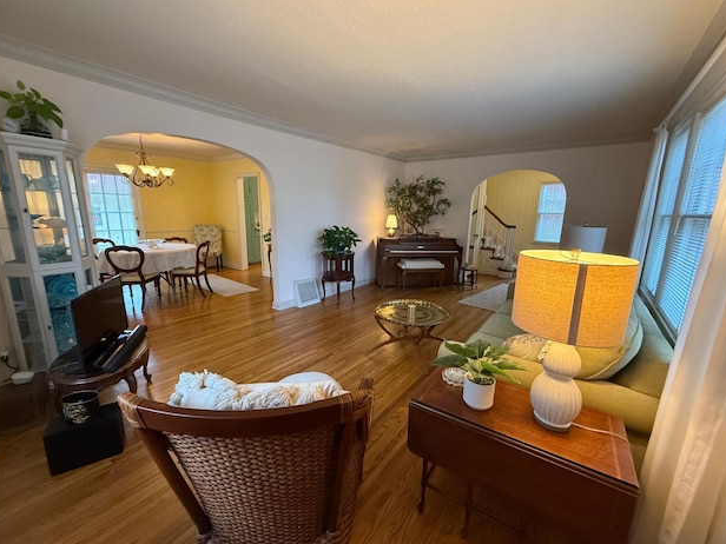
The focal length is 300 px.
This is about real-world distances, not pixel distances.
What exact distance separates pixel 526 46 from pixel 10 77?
3.67 meters

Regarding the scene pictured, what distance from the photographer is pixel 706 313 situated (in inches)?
41.1

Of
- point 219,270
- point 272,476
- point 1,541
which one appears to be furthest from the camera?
point 219,270

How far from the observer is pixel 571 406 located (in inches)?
45.5

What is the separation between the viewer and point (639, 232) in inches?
129

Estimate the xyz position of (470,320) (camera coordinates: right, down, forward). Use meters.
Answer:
(1.47, 0.67, 4.11)

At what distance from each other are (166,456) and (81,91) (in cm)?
315

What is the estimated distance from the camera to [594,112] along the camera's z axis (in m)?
3.31

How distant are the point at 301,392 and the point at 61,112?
3.08 metres

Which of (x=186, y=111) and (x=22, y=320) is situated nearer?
(x=22, y=320)

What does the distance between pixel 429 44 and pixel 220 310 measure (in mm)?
3983

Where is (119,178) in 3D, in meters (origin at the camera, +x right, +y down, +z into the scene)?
(-4.66, -1.79, 5.80)

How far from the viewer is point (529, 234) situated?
23.3 ft

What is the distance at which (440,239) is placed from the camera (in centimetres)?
578

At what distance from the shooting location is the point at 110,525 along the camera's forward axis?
1.44 m

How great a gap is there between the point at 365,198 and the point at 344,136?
4.25 ft

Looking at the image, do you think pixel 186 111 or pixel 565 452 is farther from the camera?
pixel 186 111

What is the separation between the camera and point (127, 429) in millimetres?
2046

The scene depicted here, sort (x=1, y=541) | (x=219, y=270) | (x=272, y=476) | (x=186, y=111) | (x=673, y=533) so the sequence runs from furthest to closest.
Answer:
(x=219, y=270) → (x=186, y=111) → (x=1, y=541) → (x=673, y=533) → (x=272, y=476)

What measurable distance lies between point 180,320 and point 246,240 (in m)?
3.43

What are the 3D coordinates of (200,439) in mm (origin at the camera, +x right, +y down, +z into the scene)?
(-440, 457, 823)

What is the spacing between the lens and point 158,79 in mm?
2664

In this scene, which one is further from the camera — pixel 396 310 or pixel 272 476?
pixel 396 310
